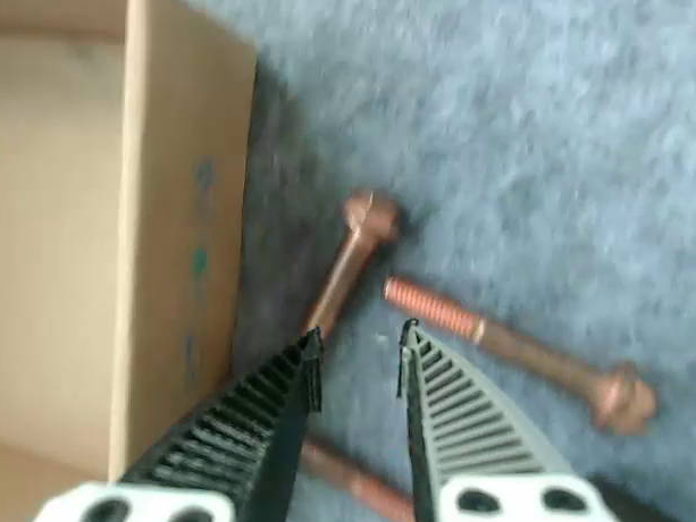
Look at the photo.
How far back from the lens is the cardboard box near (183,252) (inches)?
From the lens, the cardboard box near (183,252) is about 5.1 in away.
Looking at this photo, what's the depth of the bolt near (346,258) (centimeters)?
From the lens, the bolt near (346,258) is about 14.4 cm away.
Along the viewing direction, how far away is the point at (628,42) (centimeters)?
The point at (628,42) appears at a camera distance of 12.7 cm.
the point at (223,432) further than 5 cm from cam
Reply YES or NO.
YES
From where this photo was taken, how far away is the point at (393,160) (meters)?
Relative to the camera, the point at (393,160) sits at a depth of 0.145 m.
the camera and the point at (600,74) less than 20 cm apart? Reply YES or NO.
YES
